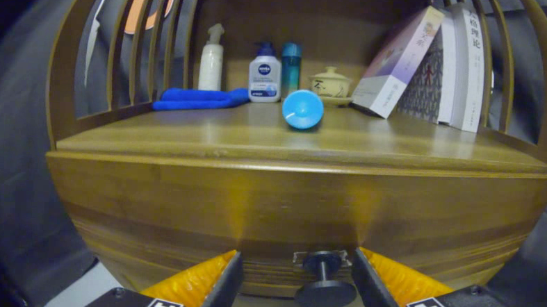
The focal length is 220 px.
Please tell me whether the countertop at (265, 138) or the small lidded pot at (330, 83) is farther from the camera. Reply in plain English.
It would be the small lidded pot.
How much farther into the scene does the teal bottle at (291, 62) lie than the blue cloth at (199, 98)? Reply in plain English.
Estimated 3.0 inches.
i need the depth for pixel (386, 126)
Reply in plain English.
7.9 inches.
What's the depth of the white spray bottle at (211, 59) in this frame? Reply in plain English.
I'd say 15.3 inches.
How far do you reckon the blue cloth at (199, 98) is from the teal bottle at (291, 62)? Reply in plain English.
Estimated: 7.6 inches.
Of the two, pixel (229, 191) and the dark round knob at (324, 285), which one is farther back? Reply in plain English.
Pixel (229, 191), it's more distant.
Less than 6.5 inches from the camera: is that where the pump bottle at (265, 74) is? (yes/no)
No
Which is more close to camera, pixel (387, 54) or pixel (476, 219)? Reply in plain English.
Pixel (476, 219), it seems.
